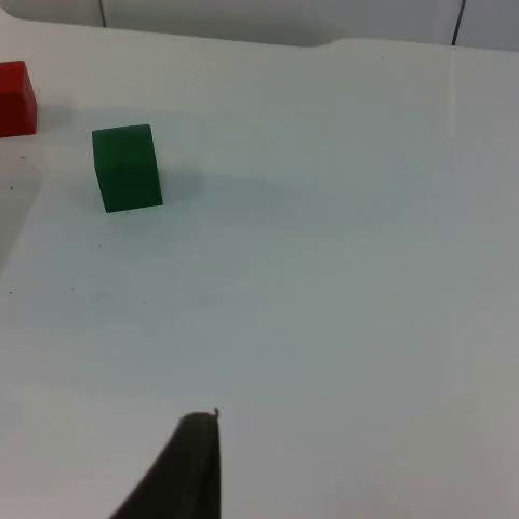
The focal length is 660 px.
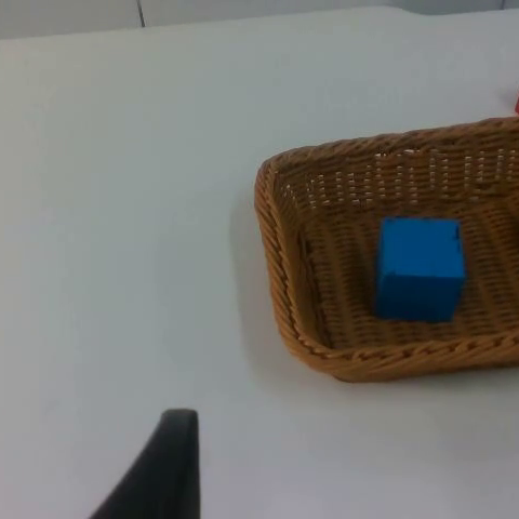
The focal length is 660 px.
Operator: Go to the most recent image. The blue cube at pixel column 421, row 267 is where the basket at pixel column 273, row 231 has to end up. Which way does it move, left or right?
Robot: Right.
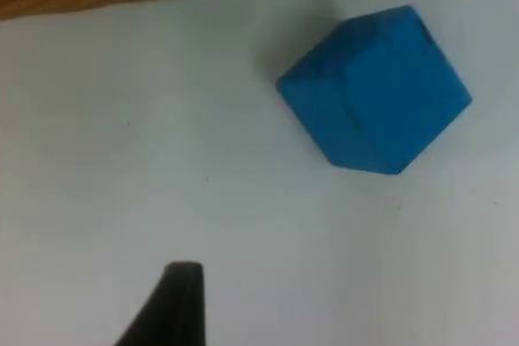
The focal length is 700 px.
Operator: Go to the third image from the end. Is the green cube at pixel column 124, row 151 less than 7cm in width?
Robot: Yes.
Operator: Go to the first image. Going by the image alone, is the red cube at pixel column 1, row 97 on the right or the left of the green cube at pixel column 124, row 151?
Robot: Left.
